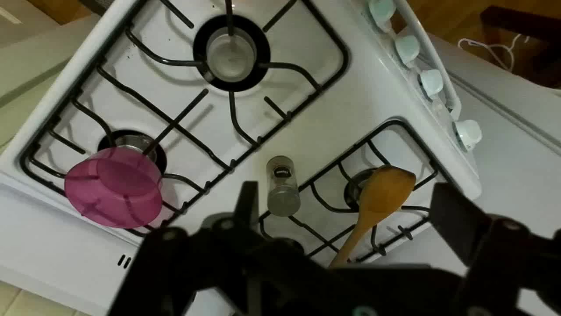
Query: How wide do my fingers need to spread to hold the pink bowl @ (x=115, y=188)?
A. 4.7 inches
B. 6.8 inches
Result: A
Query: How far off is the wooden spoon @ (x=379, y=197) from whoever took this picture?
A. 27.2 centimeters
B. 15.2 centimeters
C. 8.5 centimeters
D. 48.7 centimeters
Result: D
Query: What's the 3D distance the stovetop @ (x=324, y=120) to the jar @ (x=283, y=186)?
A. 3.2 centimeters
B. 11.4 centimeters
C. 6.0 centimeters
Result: B
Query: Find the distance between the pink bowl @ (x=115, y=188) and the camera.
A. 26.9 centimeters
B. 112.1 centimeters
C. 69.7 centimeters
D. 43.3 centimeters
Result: D
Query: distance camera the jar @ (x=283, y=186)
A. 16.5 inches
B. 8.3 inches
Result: A
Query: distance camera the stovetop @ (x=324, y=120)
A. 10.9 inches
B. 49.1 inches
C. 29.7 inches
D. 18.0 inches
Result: D
